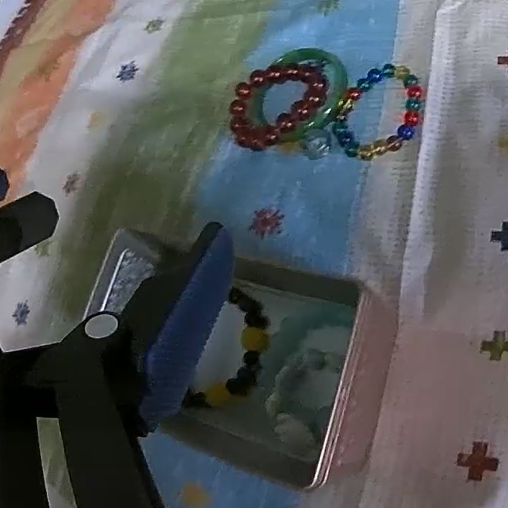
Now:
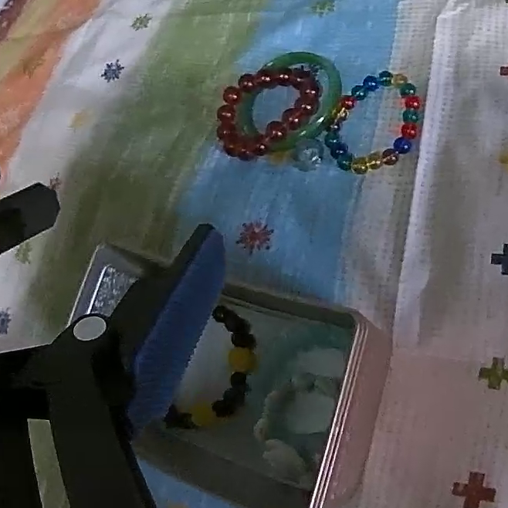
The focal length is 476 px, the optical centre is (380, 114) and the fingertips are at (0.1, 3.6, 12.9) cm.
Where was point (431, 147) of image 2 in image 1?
[433, 134]
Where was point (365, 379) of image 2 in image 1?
[370, 354]
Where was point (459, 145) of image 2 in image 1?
[459, 132]
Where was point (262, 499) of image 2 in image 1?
[274, 468]
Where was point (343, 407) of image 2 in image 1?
[347, 379]
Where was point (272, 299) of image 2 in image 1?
[283, 279]
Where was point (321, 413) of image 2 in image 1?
[330, 388]
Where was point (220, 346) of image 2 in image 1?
[233, 328]
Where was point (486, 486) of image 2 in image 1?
[489, 456]
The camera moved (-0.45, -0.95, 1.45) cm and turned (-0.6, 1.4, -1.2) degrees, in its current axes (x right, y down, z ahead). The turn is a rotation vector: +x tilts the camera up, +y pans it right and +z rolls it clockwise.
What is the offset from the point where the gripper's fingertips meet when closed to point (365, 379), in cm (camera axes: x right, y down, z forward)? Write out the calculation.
In image 1: (370, 354)
Lens distortion: too large to triangulate
Depth ≈ 16.8 cm
Right of the camera ≈ -0.6 cm
Down from the camera ≈ 10.5 cm
Offset = (right, down, depth) - fingertips = (-0.6, 10.5, 16.8) - (0.1, 3.6, 12.9) = (-0.7, 6.9, 3.9) cm
Would closing now pinch that exact spot? no
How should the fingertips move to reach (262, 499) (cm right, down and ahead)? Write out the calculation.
In image 1: (274, 468)
Lens distortion: too large to triangulate
Depth ≈ 14.1 cm
Right of the camera ≈ -4.8 cm
Down from the camera ≈ 15.6 cm
Offset = (right, down, depth) - fingertips = (-4.8, 15.6, 14.1) - (0.1, 3.6, 12.9) = (-4.9, 12.0, 1.2) cm
Would closing now pinch that exact spot? no
